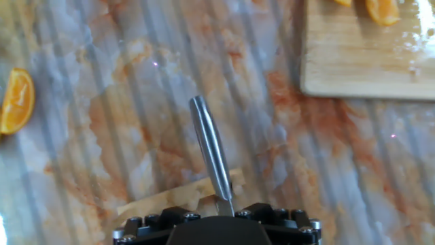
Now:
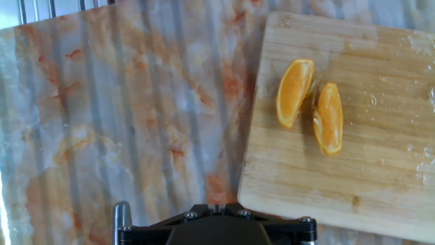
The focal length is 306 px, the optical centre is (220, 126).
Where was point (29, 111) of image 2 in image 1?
[81, 33]
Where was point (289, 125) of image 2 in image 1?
[347, 2]
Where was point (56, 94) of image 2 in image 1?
[106, 11]
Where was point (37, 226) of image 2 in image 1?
[105, 145]
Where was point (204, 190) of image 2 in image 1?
[266, 87]
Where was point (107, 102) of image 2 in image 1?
[160, 14]
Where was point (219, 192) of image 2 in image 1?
[281, 87]
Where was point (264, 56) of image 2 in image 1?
out of view
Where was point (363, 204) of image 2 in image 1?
[421, 73]
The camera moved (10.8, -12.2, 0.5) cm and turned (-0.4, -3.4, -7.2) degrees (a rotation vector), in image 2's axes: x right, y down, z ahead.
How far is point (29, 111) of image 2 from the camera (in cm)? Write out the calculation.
Same point in image 1: (81, 33)
Lens distortion: small
With the camera's turn undone = (81, 33) rotated by (0.4, 3.4, 7.2) degrees = (114, 18)
Parallax in y = 18 - 111 = -93 px
Pixels from centre = 18 - 126 = -108 px
Depth = (focal length · move down - pixels from centre · move ahead) / parallax = (306 · (-12.2) - (-108) · 0.5) / (-93) = (-3733.2 - (-54)) / (-93) = -3679.2 / (-93) = 39.6 cm
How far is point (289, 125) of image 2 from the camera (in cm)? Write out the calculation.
Same point in image 1: (347, 2)
Lens distortion: small
With the camera's turn undone = (347, 2) rotated by (0.4, 3.4, 7.2) degrees = (385, 15)
Parallax in y = 15 - 125 = -110 px
Pixels from centre = 15 - 126 = -111 px
Depth = (focal length · move down - pixels from centre · move ahead) / parallax = (306 · (-12.2) - (-111) · 0.5) / (-110) = (-3733.2 - (-55.5)) / (-110) = -3677.7 / (-110) = 33.4 cm
